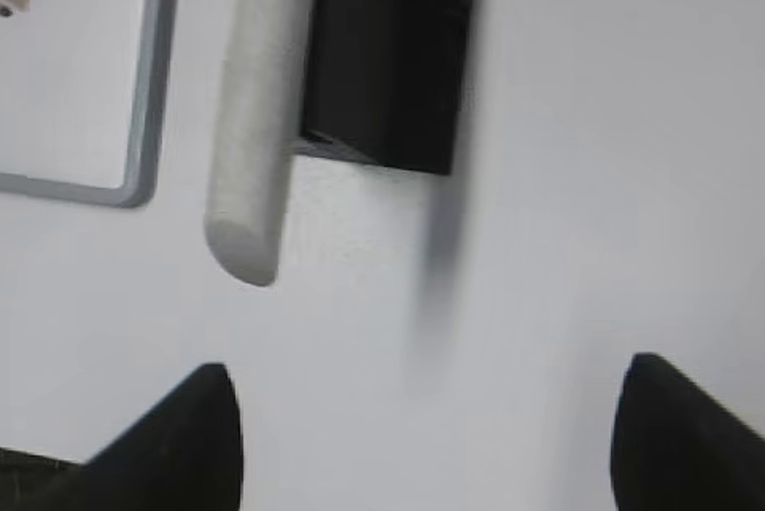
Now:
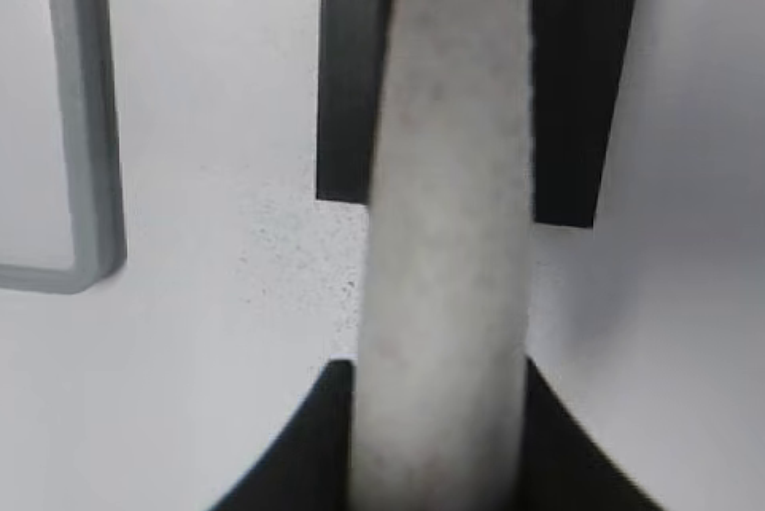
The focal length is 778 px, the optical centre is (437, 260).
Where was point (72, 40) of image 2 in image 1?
[150, 48]
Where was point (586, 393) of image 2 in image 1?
[449, 301]
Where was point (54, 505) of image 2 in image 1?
[61, 391]
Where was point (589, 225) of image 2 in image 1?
[447, 173]
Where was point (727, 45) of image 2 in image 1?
[521, 62]
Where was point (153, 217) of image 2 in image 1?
[175, 163]
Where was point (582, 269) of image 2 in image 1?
[444, 205]
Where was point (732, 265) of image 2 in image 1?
[539, 203]
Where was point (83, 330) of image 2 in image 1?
[114, 243]
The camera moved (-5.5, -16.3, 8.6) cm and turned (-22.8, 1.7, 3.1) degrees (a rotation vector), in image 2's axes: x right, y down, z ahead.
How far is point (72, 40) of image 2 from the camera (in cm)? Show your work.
Same point in image 1: (150, 48)
Lens distortion: small
With the camera's turn undone = (150, 48) rotated by (22.8, -1.7, -3.1) degrees = (33, -332)
Parallax in y = -332 - 40 = -372 px
Pixels from centre = -332 - 260 = -592 px
Depth = (focal length · move down - pixels from centre · move ahead) / parallax = (778 · (-16.3) - (-592) · 8.6) / (-372) = (-12681.4 - (-5091.2)) / (-372) = -7590.2 / (-372) = 20.4 cm
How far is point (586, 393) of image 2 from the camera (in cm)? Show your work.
Same point in image 1: (449, 301)
Lens distortion: small
With the camera's turn undone = (449, 301) rotated by (22.8, -1.7, -3.1) degrees = (419, -20)
Parallax in y = -20 - 393 = -413 px
Pixels from centre = -20 - 260 = -280 px
Depth = (focal length · move down - pixels from centre · move ahead) / parallax = (778 · (-16.3) - (-280) · 8.6) / (-413) = (-12681.4 - (-2408)) / (-413) = -10273.4 / (-413) = 24.9 cm
